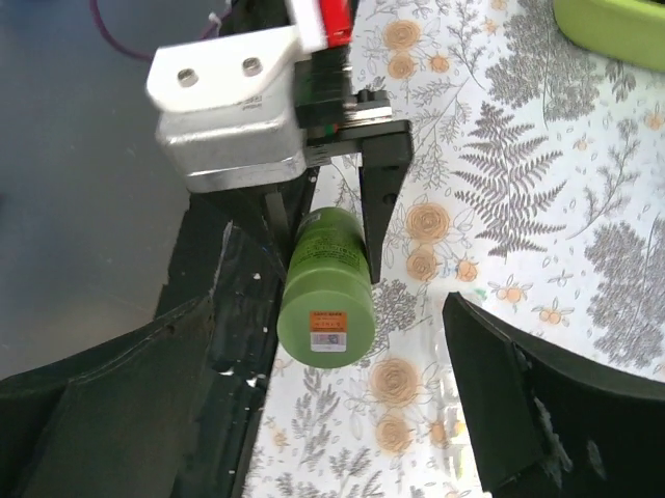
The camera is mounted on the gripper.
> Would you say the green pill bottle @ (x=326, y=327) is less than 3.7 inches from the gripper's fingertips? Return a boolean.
true
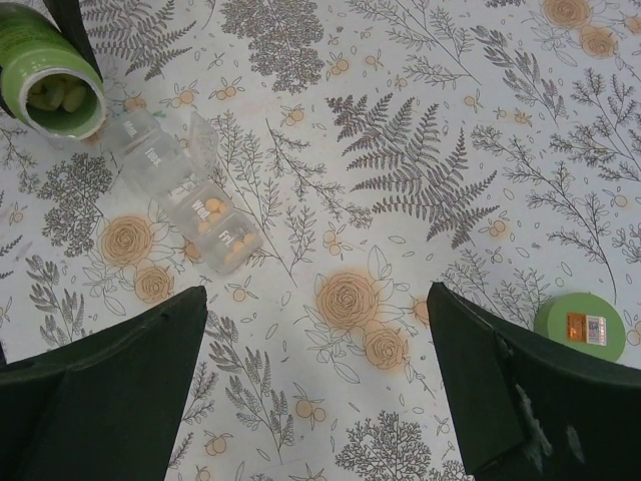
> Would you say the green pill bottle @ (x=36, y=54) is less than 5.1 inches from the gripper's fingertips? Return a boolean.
false
